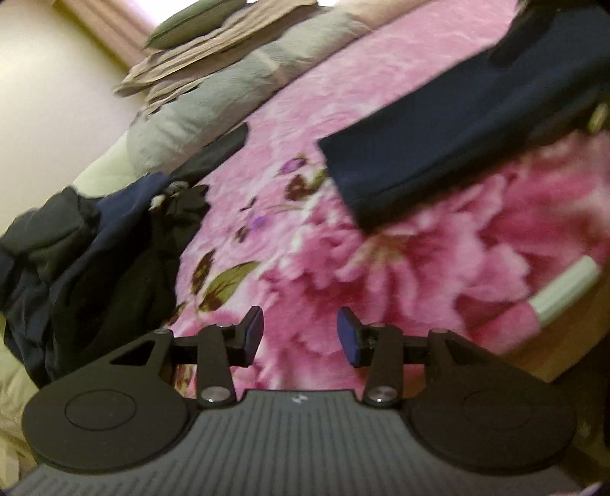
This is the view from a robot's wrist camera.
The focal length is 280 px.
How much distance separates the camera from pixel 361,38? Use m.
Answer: roughly 0.606 m
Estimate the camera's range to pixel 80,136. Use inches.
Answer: roughly 42.7 in
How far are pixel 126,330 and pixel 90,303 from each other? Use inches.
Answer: roughly 3.4 in
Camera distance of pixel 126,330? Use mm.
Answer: roughly 344 mm
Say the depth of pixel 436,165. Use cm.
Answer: roughly 20.1 cm
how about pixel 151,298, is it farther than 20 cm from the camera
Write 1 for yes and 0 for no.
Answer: 1
